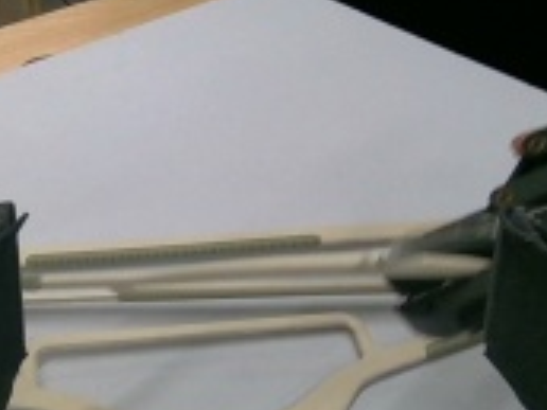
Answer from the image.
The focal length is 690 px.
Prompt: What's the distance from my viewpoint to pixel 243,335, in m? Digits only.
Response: 0.313

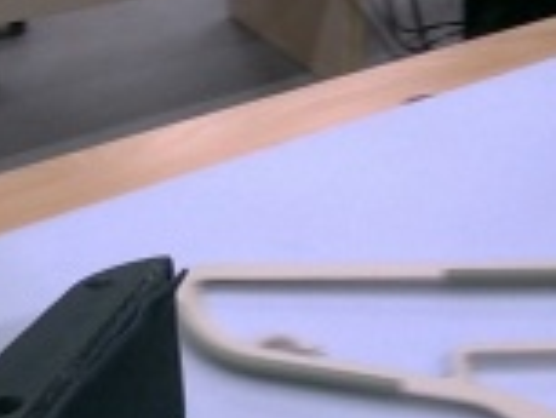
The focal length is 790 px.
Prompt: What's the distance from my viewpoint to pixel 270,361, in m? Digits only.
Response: 0.347

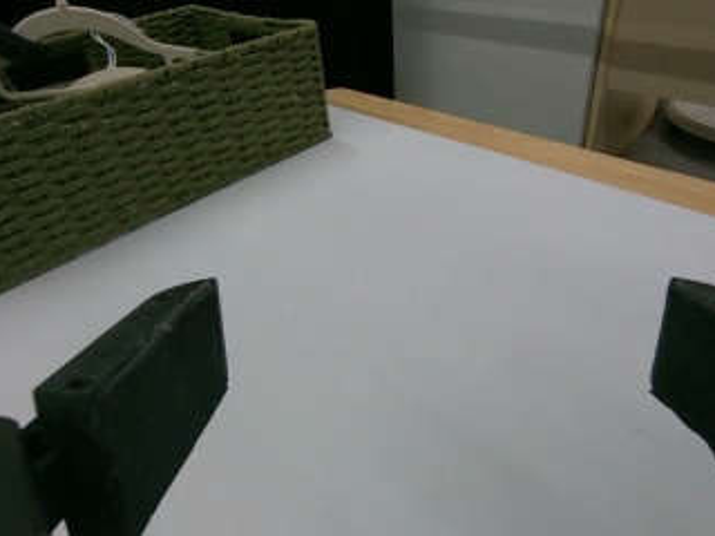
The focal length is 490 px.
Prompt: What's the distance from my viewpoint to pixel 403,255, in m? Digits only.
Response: 0.366

